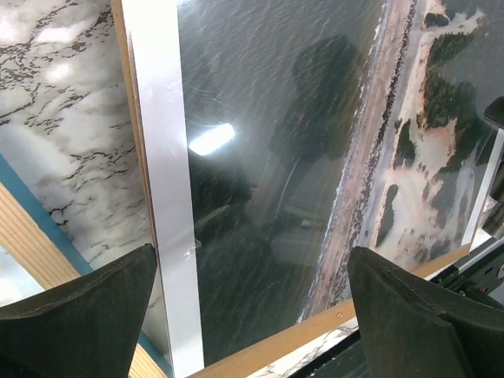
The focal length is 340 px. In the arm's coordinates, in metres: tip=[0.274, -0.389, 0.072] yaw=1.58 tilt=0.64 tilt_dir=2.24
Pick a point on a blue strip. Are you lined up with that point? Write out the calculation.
Blue strip: pixel (7, 175)
Going straight down, the gripper lands at: (226, 225)
Gap right in the image ≈ -0.082 m
Gap up in the image ≈ 0.040 m
Image right, in the arm's axes = (cos(yaw), sin(yaw)) = (cos(1.58), sin(1.58)) = (-0.009, 1.000)
Image up, in the arm's axes = (-sin(yaw), cos(yaw)) = (-1.000, -0.009)
Move = gap right * image right + gap up * image up = -0.082 * (-0.009, 1.000) + 0.040 * (-1.000, -0.009) = (-0.039, -0.082) m
New position = tip + move = (0.274, -0.389) + (-0.039, -0.082) = (0.235, -0.471) m
Distance to move = sqrt((-0.039)^2 + (-0.082)^2) = 0.091 m
Lined up (within 0.02 m)? 0.091 >= 0.02, so no
